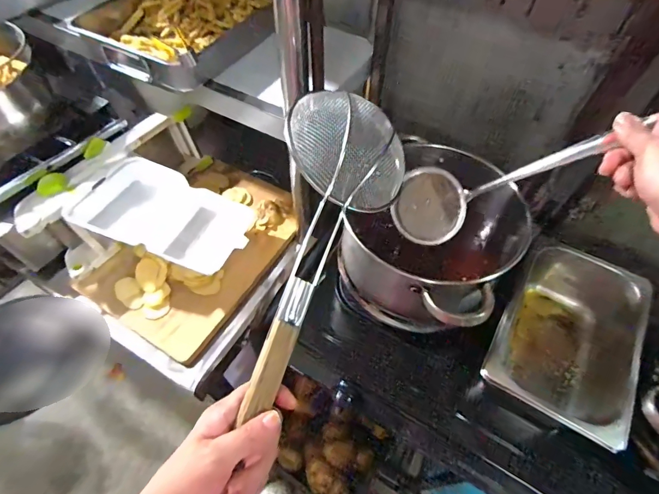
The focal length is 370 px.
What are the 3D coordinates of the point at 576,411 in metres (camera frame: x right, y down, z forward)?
(0.336, 0.225, 0.508)

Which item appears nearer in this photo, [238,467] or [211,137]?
[238,467]

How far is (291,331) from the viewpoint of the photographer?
337mm

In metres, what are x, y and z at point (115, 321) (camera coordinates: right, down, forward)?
(-0.367, 0.128, 0.641)

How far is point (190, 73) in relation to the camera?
539 mm

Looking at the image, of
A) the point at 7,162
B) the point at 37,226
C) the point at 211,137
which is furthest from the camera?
the point at 211,137

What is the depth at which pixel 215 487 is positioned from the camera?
0.953 feet

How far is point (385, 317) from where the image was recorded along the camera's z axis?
1.878ft

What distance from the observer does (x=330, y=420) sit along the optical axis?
90.4 cm

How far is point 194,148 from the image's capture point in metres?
0.812

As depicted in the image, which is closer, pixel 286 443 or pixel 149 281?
pixel 149 281

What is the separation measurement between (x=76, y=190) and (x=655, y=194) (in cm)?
76.2

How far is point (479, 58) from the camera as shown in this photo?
627 millimetres

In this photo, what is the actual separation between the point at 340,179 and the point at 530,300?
435 mm

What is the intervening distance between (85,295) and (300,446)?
1.860ft

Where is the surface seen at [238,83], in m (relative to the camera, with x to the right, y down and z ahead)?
(-0.148, -0.266, 0.606)

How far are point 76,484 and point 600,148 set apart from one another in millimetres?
1488

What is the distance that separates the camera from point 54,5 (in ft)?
2.318

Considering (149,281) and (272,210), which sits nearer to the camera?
(149,281)

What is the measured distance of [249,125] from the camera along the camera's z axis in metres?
0.812

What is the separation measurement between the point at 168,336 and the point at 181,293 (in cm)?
7.8

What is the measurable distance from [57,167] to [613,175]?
79.3cm

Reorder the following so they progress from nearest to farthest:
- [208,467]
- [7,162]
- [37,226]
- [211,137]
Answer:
[208,467], [37,226], [7,162], [211,137]
